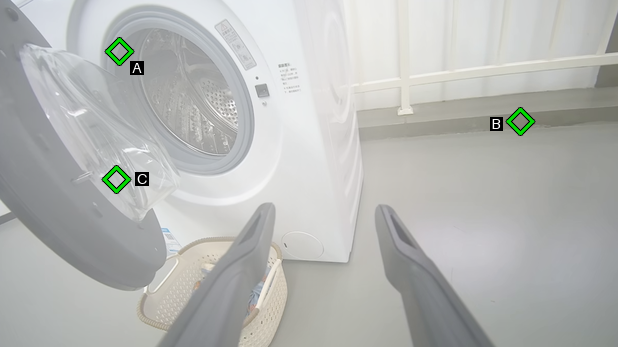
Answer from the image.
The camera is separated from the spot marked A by 17.6 inches.
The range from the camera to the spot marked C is 13.5 inches.
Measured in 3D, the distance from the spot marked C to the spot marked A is 10.2 inches.
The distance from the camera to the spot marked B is 36.5 inches.
